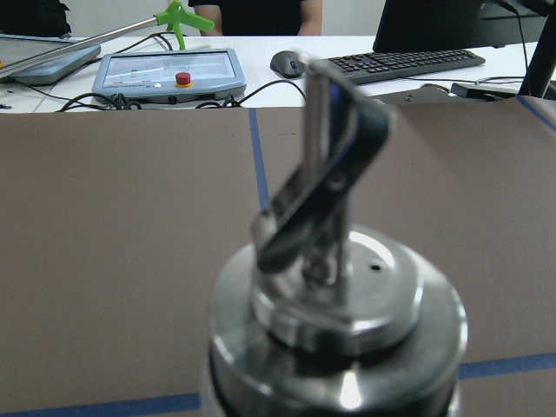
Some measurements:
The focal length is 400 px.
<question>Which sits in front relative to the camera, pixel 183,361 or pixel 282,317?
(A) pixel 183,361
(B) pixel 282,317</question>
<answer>B</answer>
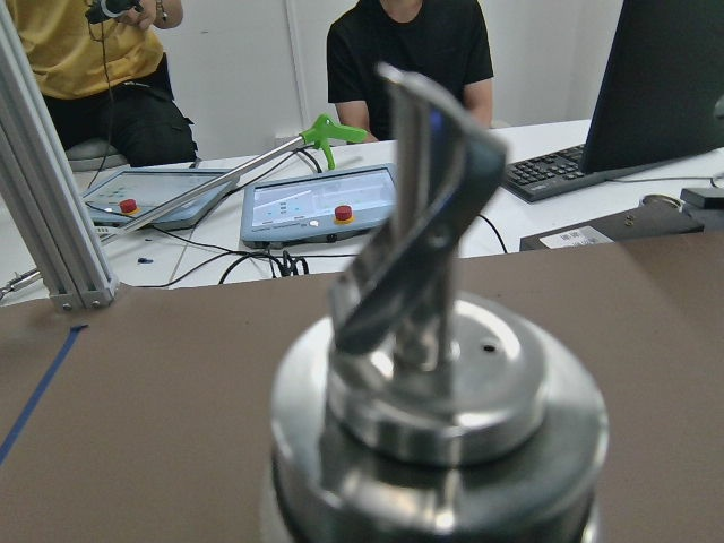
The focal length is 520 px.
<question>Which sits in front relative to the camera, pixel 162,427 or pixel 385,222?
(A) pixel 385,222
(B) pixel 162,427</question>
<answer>A</answer>
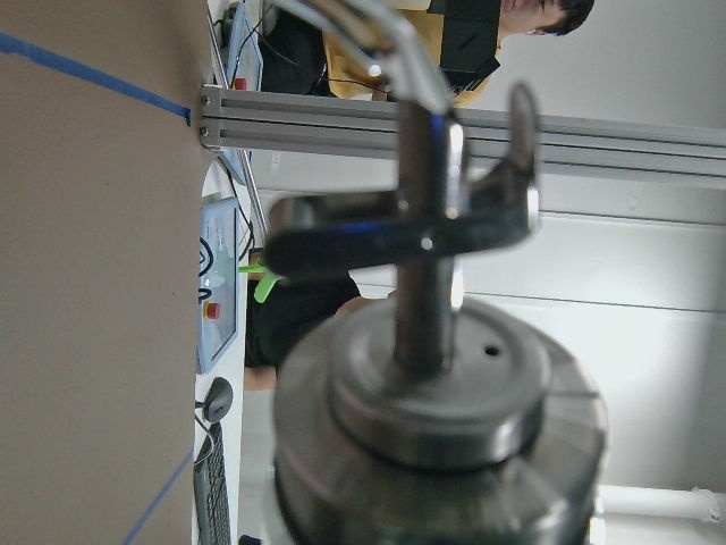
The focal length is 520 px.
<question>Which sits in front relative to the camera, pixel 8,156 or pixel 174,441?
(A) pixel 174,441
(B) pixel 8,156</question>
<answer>B</answer>
